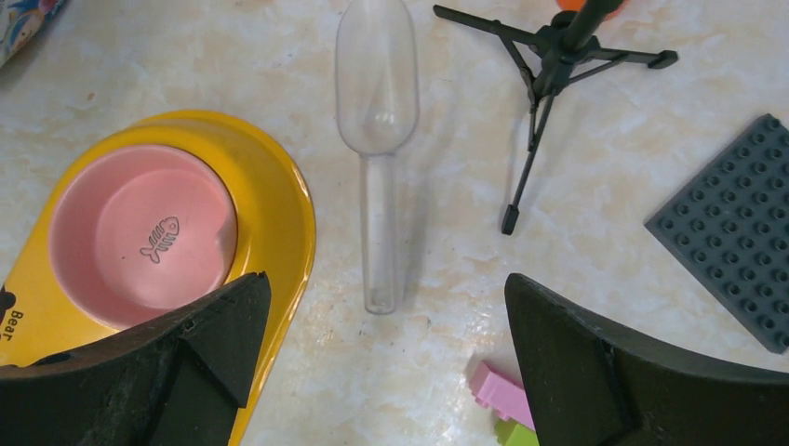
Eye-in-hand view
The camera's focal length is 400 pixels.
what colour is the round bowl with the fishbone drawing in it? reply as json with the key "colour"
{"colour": "pink"}

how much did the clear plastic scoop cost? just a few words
can't tell from the photo

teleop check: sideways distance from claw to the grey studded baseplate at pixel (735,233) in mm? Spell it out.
two hundred fifty-nine millimetres to the right

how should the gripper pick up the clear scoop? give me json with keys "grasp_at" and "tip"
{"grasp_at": "the narrow handle", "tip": "close gently across the handle so the plastic doesn't crack or slip"}

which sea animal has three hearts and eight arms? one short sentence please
an octopus has three hearts and eight arms.

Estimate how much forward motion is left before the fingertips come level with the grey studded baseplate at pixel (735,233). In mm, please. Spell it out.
one hundred seven millimetres

